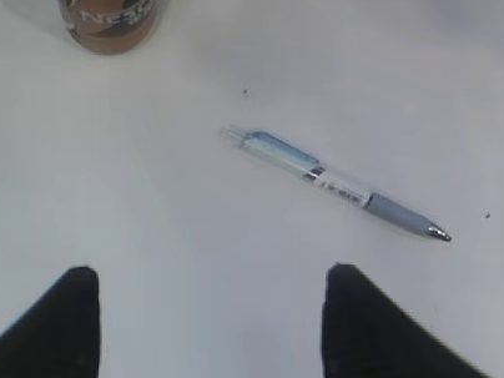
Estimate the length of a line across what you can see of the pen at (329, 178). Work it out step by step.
True size ≈ 14.8 cm
Opposite edges: (231, 129), (451, 239)
Size in the image = √((451 − 231)² + (239 − 129)²) = 246 px
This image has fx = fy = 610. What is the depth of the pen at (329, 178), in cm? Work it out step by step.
Distance = focal length × true size / size in the image = 610 × 14.8 / 246 = 36.7 cm
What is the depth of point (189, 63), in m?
0.384
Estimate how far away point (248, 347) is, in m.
0.355
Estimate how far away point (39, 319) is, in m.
0.095
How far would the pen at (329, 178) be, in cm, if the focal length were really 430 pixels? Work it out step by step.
Distance = focal length × true size / size in the image = 430 × 14.8 / 246 = 25.9 cm
